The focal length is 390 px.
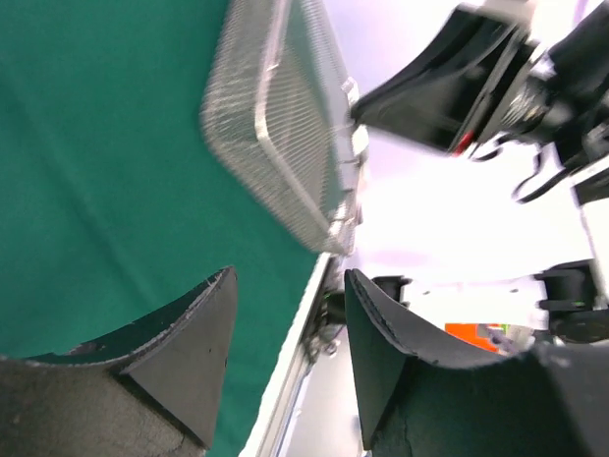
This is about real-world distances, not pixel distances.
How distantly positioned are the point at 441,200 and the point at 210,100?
633 millimetres

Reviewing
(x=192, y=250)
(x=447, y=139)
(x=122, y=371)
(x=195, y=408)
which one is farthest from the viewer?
(x=192, y=250)

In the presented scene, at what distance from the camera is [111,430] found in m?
0.059

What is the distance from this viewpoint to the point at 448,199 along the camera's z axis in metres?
0.842

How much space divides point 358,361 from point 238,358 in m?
0.327

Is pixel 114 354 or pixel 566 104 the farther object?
pixel 566 104

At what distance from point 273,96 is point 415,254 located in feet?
1.995

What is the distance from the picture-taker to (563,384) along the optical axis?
3.1cm

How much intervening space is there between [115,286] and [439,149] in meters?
0.260

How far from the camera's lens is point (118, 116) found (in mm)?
268

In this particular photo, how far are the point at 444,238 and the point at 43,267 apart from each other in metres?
0.841

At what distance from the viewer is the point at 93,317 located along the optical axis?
248 millimetres

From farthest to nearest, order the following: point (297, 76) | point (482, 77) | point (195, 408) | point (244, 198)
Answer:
point (297, 76), point (244, 198), point (482, 77), point (195, 408)

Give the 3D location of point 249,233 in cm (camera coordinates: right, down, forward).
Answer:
(-6.3, 0.6, 43.8)

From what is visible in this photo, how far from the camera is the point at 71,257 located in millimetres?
234

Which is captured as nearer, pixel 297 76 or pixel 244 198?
pixel 244 198

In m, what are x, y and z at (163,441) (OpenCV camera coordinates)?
(-0.028, 0.042, 0.075)

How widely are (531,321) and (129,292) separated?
0.498m

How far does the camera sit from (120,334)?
0.083 m

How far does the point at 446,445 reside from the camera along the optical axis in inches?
2.11

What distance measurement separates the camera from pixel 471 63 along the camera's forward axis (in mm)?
265

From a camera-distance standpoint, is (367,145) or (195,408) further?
(367,145)

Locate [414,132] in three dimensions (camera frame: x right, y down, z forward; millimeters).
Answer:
(85, -74, 298)
